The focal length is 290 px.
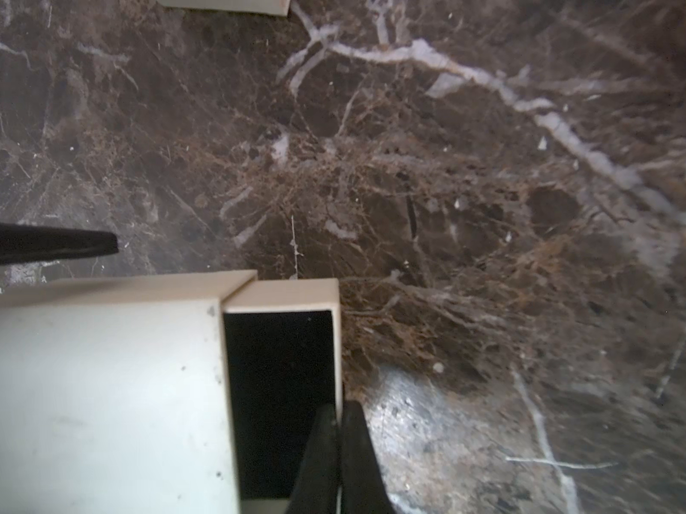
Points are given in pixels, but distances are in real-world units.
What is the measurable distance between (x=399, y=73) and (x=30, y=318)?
0.144 metres

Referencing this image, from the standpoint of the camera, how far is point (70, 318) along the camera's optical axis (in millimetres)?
77

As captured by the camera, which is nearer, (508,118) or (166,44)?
(508,118)

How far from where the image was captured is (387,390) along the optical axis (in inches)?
5.07

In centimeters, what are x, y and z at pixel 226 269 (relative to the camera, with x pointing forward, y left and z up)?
(15.2, 6.2, -0.6)

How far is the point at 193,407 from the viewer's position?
8.1cm

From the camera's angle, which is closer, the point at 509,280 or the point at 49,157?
the point at 509,280

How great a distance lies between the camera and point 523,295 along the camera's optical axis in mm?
110

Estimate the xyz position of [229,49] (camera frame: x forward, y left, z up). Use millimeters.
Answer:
(143, 57, 97)

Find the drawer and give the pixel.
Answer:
[281,294]

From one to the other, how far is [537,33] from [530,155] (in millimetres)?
40

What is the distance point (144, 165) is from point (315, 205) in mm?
111

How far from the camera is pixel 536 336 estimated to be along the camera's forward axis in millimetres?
109

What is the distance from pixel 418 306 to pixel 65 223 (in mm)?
233

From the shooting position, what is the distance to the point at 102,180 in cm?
17.8

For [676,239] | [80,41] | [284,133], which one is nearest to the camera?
[676,239]

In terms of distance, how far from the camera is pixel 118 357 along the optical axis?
0.078 m

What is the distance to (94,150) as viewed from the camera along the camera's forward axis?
17.8 centimetres
